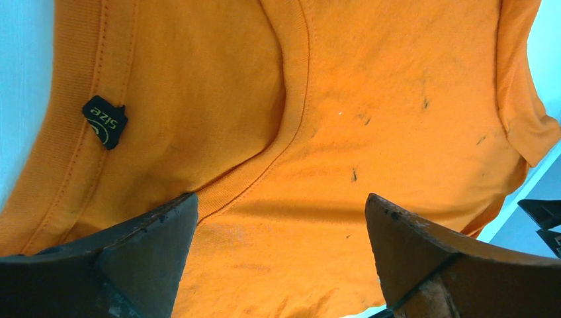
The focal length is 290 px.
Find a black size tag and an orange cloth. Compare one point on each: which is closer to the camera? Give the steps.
Black size tag: pixel (106, 120), depth ≈ 10.9 cm
Orange cloth: pixel (370, 86), depth ≈ 17.9 cm
Comparison: 10.9 < 17.9
Closer to the camera: black size tag
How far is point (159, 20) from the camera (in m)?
0.101
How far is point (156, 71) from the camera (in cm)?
11.1
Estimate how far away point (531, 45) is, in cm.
26.4
